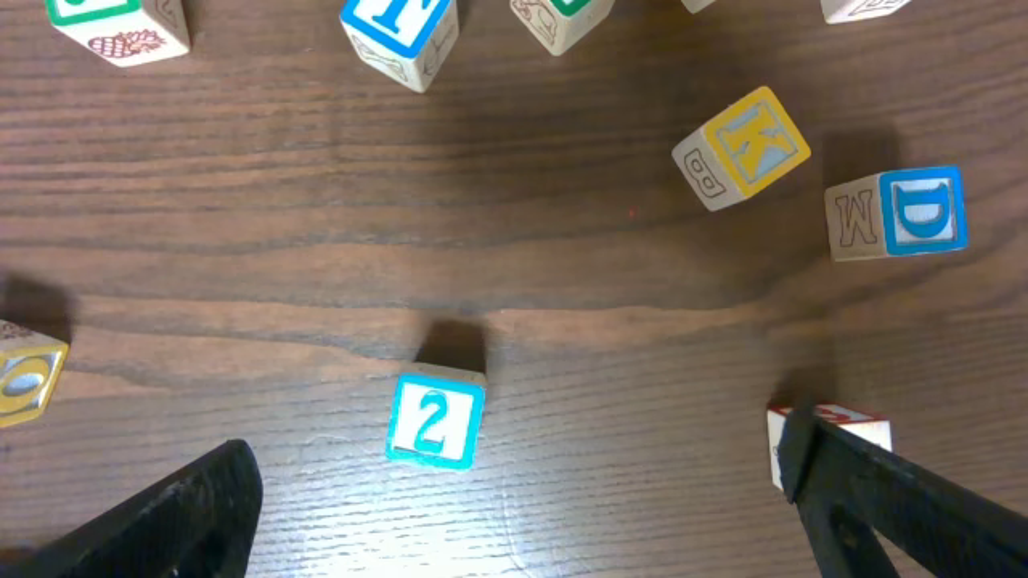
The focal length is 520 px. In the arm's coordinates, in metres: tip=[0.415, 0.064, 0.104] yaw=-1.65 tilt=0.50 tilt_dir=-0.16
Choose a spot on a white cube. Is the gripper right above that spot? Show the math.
White cube: at (402, 31)
Going straight down, the gripper lands at: (496, 395)
Gap right in the picture ≈ -0.033 m
Gap up in the picture ≈ 0.126 m
Picture right, in the arm's axes = (cos(yaw), sin(yaw)) = (cos(-1.65), sin(-1.65)) = (-0.079, -0.997)
Picture up, in the arm's axes = (-sin(yaw), cos(yaw)) = (0.997, -0.079)
Move = gap right × picture right + gap up × picture up = -0.033 × (-0.079, -0.997) + 0.126 × (0.997, -0.079) = (0.128, 0.023) m
Goal = tip + move = (0.415, 0.064) + (0.128, 0.023) = (0.543, 0.087) m
Length of the move = √(0.128² + 0.023²) = 0.130 m
Lined up (within 0.02 m)? 0.130 ≥ 0.02, so no
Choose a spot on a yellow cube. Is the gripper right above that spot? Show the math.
Yellow cube: at (34, 354)
Going straight down, the gripper lands at: (496, 395)
Gap right in the picture ≈ -0.164 m
Gap up in the picture ≈ 0.016 m
Picture right, in the arm's axes = (cos(yaw), sin(yaw)) = (cos(-1.65), sin(-1.65)) = (-0.079, -0.997)
Picture up, in the arm's axes = (-sin(yaw), cos(yaw)) = (0.997, -0.079)
Move = gap right × picture right + gap up × picture up = -0.164 × (-0.079, -0.997) + 0.016 × (0.997, -0.079) = (0.029, 0.162) m
Goal = tip + move = (0.415, 0.064) + (0.029, 0.162) = (0.444, 0.226) m
Length of the move = √(0.029² + 0.162²) = 0.165 m
Lined up (within 0.02 m)? 0.165 ≥ 0.02, so no
